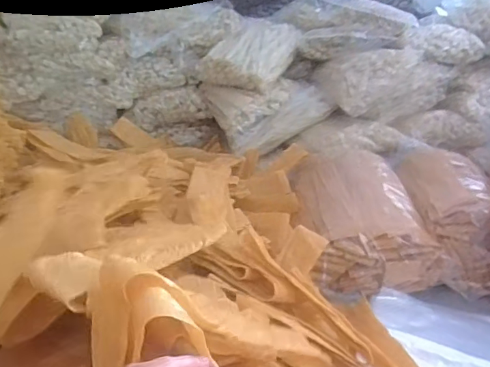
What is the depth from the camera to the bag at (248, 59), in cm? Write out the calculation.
Edges: (201, 59), (293, 59)
Actual size parallel to the image plane ≈ 32.4 cm
Apparent size = 293 − 201 = 92 px
Focal length ≈ 490 px
Distance from the camera = focal length × actual size / apparent size = 490 × 32.4 / 92 = 172.6 cm
